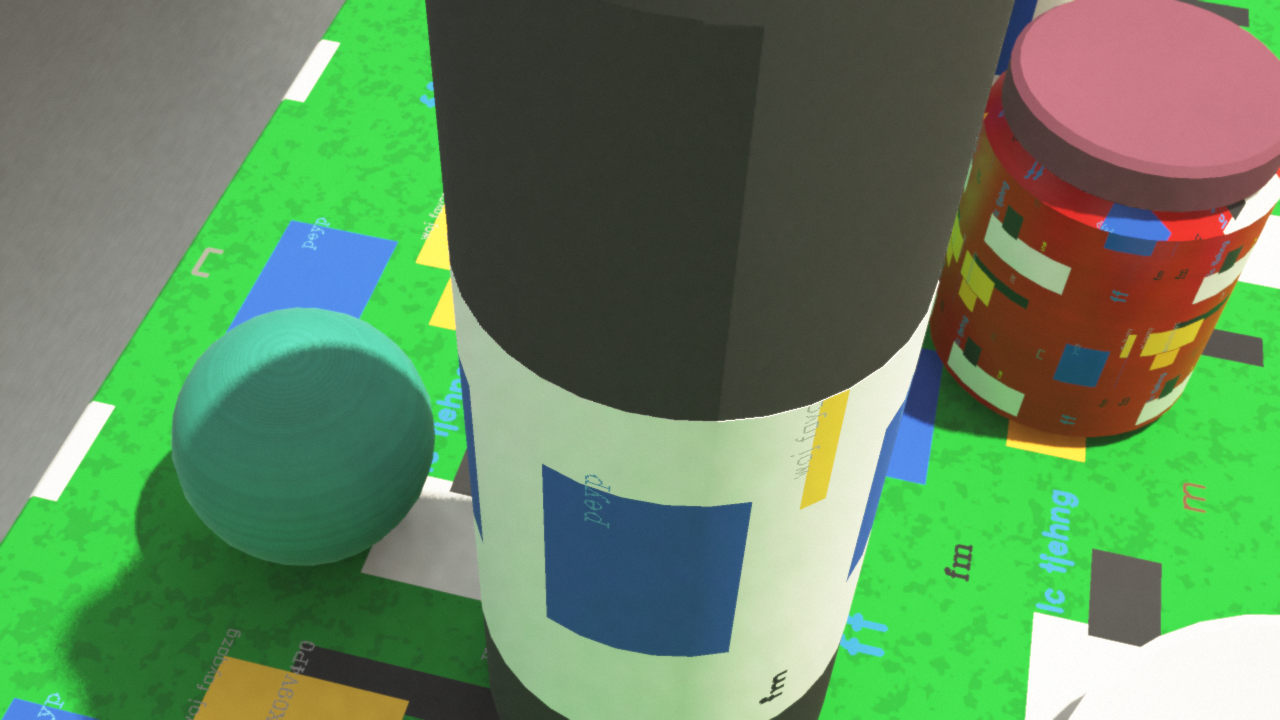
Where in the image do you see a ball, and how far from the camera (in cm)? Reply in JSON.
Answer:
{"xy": [303, 436], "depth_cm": 34.9}

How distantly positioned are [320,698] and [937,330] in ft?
0.680

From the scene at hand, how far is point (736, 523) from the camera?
25.7 cm

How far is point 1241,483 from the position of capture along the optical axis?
16.64 inches

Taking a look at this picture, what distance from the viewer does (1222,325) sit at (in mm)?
463

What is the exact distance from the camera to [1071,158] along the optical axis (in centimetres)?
36.1

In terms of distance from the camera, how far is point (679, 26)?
0.579 ft

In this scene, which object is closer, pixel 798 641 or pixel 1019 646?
pixel 798 641

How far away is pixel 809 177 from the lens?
0.196 m

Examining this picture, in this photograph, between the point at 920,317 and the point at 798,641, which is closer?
the point at 920,317

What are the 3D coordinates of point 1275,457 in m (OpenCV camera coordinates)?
(0.186, 0.029, 0.429)

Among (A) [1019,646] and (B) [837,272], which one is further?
(A) [1019,646]

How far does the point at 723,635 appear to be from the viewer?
0.942ft

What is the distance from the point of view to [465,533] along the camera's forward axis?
1.322 feet

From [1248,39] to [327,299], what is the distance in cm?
27.5

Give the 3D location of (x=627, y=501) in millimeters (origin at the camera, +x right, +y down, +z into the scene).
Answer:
(-2, 24, 253)

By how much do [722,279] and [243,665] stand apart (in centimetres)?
22.0

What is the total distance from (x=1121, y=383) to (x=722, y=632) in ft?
0.571
